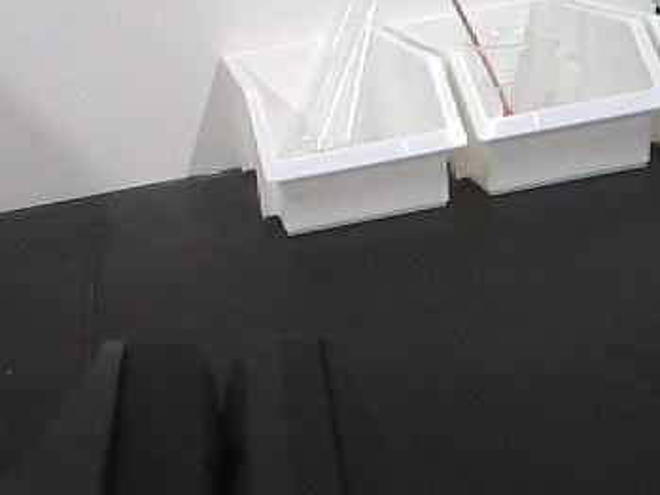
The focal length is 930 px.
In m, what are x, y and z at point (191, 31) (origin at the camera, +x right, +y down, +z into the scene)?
(-0.125, -0.198, 0.834)

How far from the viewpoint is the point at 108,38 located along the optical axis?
820 millimetres

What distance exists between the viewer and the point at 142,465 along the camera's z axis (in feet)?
0.301

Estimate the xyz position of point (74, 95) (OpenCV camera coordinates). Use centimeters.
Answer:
(-23.3, -13.9, 83.1)

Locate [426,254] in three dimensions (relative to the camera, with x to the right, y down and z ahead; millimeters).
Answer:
(65, 4, 648)

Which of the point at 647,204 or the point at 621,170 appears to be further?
the point at 621,170

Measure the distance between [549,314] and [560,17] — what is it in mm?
388

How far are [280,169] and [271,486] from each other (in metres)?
0.585

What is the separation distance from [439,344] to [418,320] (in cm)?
3.2

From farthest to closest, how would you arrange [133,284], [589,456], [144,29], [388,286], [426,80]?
[144,29], [426,80], [133,284], [388,286], [589,456]

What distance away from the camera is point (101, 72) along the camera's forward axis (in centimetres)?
82.9

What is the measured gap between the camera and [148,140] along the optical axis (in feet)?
2.829

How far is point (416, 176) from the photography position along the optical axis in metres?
0.706

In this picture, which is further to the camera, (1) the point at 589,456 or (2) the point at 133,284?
(2) the point at 133,284

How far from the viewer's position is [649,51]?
28.29 inches

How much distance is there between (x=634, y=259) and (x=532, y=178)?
14.5 centimetres

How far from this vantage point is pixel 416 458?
442 millimetres

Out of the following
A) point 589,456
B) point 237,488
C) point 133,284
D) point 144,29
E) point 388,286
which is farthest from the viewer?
point 144,29

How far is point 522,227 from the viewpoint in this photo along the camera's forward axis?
2.195ft

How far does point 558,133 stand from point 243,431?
654 mm

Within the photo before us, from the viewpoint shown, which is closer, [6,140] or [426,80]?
[426,80]

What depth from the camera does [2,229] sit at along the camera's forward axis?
805 mm

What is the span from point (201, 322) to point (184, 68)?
33.4 cm
